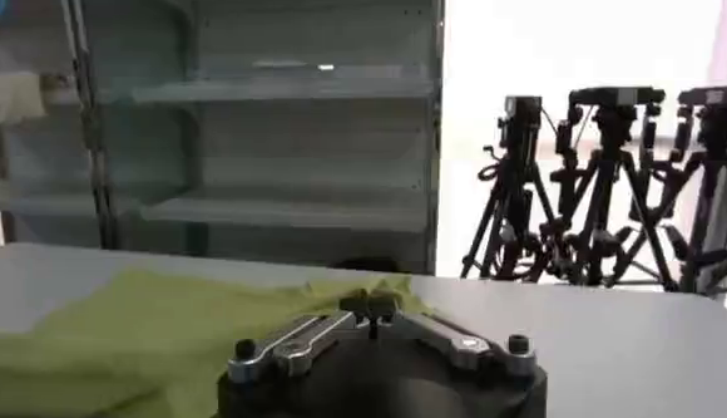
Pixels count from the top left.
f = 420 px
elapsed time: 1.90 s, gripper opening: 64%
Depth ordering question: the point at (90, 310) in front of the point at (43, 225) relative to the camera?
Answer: Yes
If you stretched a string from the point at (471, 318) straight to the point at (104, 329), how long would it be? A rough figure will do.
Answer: ~44 centimetres
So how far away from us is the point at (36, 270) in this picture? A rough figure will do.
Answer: ~65 centimetres
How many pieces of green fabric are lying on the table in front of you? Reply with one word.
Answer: One
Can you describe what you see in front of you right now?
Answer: I see my gripper over a pale table, with a yellowish-green cloth spread out on the left side. Behind the table there is a shelving unit with glass-like panels. To the right of it, several black tripod-like stands are set against a bright background.
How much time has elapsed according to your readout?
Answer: 1.90 s
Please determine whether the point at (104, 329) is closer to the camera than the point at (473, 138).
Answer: Yes
